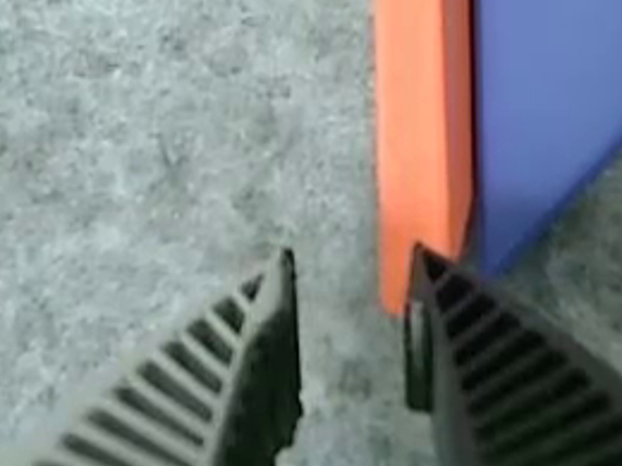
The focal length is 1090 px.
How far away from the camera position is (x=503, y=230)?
14.4 cm

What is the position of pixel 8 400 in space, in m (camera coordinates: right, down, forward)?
(-0.046, 0.025, 0.175)

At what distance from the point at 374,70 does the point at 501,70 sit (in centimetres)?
2.3

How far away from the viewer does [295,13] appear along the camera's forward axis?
16.5 centimetres

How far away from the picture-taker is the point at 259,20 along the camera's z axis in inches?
6.55

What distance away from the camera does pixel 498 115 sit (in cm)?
14.6

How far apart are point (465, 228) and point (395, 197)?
0.013m

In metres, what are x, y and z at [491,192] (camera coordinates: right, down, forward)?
(0.024, -0.005, 0.145)

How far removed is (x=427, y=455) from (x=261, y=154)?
1.97 inches

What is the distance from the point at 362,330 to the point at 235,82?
1.67 inches

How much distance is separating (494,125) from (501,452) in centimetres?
6.2

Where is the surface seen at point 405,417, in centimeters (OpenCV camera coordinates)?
(1.4, 2.6, 15.9)

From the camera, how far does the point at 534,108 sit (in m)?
0.144

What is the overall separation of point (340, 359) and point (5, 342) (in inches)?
2.07

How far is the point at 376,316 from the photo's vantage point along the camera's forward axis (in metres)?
0.161

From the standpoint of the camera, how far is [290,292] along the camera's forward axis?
12.5 cm

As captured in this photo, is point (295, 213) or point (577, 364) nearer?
point (577, 364)

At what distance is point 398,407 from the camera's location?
0.160 metres

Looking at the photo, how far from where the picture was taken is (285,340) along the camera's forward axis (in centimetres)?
12.1
